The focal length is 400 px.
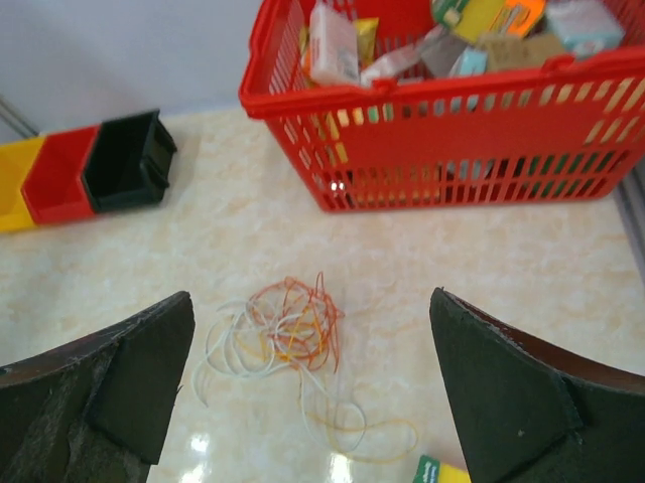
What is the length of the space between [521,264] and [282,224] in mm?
336

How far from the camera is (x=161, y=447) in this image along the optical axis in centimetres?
11.8

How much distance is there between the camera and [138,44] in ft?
2.34

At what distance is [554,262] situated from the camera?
0.48m

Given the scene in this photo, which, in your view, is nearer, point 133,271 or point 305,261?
point 305,261

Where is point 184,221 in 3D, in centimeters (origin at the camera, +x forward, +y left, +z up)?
(65.7, 22.9, 3.8)

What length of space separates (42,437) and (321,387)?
16.80 inches

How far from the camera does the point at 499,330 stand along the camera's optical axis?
4.01 inches

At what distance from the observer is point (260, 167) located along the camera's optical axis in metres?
0.69

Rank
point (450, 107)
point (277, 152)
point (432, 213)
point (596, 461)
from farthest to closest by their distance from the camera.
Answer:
point (277, 152) → point (432, 213) → point (450, 107) → point (596, 461)

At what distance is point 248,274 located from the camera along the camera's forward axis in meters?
0.57

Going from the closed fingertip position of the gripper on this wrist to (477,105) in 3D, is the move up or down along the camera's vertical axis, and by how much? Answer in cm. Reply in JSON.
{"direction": "up", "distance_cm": 15.4}

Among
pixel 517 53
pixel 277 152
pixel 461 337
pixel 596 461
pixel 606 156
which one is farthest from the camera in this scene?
pixel 277 152

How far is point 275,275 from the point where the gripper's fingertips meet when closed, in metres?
0.42

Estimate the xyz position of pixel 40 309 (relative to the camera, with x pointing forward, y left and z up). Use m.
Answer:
(0.627, 0.453, -0.104)

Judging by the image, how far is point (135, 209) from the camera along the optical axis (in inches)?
27.57

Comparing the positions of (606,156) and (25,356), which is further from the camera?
(25,356)

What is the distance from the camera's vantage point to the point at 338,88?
36.8cm

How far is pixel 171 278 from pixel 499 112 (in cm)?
49.3

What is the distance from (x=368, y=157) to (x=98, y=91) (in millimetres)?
665

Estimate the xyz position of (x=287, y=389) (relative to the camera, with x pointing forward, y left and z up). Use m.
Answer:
(0.475, 0.042, -0.175)

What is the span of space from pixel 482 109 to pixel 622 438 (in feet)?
1.23

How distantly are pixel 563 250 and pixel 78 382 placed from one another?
54.2 centimetres

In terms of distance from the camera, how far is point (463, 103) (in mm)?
371

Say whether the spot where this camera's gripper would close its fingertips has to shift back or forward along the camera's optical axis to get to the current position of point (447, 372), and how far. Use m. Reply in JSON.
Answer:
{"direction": "back", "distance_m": 0.020}

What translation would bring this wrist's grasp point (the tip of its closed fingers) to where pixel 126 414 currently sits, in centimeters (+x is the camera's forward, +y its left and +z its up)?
(-5.4, 4.4, -2.1)

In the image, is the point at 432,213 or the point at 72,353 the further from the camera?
the point at 432,213
